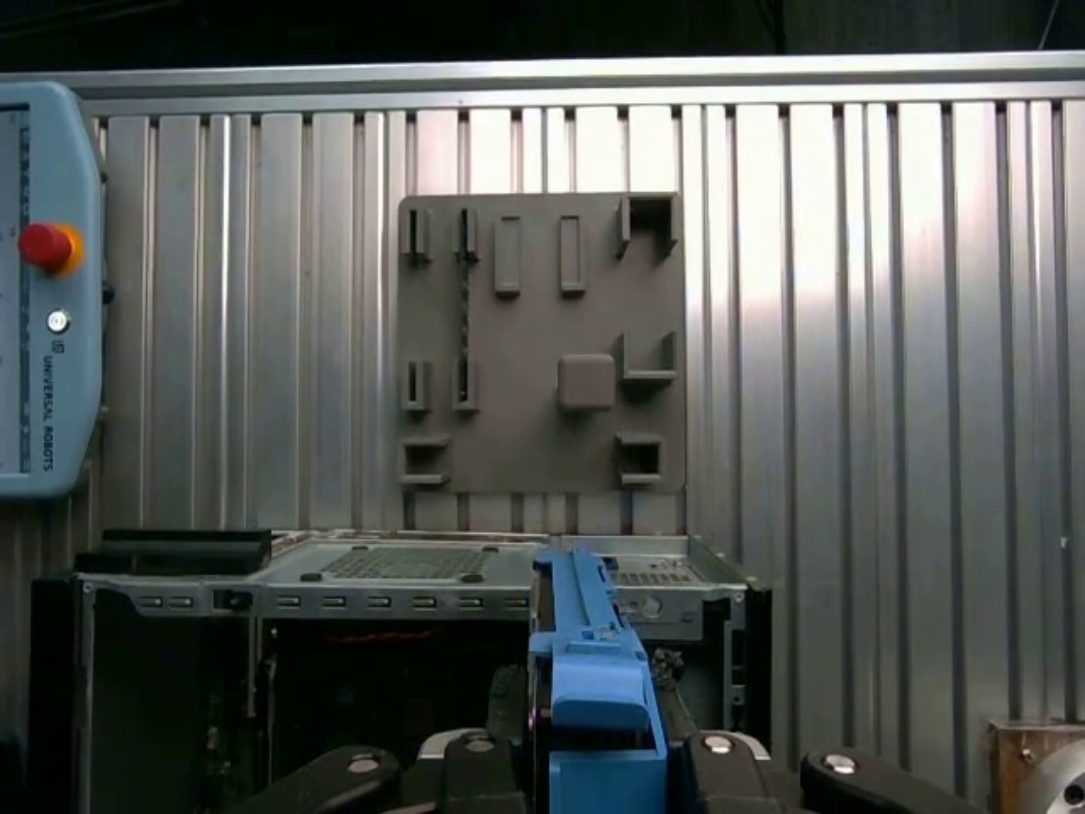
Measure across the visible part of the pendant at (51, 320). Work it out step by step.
Actual size: about 28.9 cm
Edges: (51, 82), (51, 497)
Size in the image = 497 - 82 = 415 px
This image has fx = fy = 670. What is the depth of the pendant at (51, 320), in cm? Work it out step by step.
Distance = focal length * actual size / size in the image = 670 * 28.9 / 415 = 46.7 cm
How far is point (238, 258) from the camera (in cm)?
49.9
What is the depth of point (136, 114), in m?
0.50
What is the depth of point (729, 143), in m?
0.49
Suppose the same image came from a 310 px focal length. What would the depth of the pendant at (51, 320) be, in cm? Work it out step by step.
Distance = focal length * actual size / size in the image = 310 * 28.9 / 415 = 21.6 cm
